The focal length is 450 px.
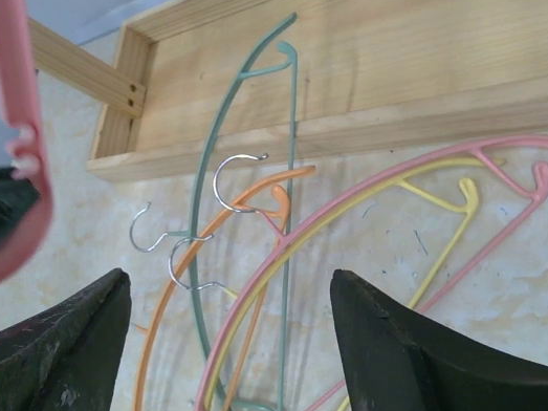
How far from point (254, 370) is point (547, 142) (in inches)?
12.26

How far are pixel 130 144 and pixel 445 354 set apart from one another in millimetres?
600

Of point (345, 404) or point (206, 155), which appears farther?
point (206, 155)

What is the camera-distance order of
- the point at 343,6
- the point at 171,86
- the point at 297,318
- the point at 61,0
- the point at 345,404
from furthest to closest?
the point at 61,0, the point at 171,86, the point at 343,6, the point at 297,318, the point at 345,404

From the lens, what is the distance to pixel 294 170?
0.402 meters

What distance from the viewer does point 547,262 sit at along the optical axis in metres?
0.334

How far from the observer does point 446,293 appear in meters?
0.362

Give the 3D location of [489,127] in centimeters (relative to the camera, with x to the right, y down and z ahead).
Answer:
(17.0, -6.1, 36.8)

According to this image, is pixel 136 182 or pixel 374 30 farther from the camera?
pixel 136 182

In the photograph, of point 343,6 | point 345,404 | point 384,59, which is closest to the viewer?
point 345,404

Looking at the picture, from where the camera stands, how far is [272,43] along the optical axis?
0.540 metres

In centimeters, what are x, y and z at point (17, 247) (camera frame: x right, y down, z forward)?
(-11.8, 1.9, 19.9)

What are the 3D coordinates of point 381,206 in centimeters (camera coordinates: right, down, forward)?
(9.6, 0.1, 41.2)

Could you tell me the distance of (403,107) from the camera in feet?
1.228

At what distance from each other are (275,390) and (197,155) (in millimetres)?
253

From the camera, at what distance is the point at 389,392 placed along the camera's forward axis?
96 millimetres

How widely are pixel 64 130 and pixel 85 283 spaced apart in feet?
0.965

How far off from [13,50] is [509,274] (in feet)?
1.131

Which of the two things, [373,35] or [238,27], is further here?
[238,27]

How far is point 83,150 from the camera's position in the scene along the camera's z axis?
69.4 cm

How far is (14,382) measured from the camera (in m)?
0.067

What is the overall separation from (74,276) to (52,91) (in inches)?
15.23

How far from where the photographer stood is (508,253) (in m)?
0.349
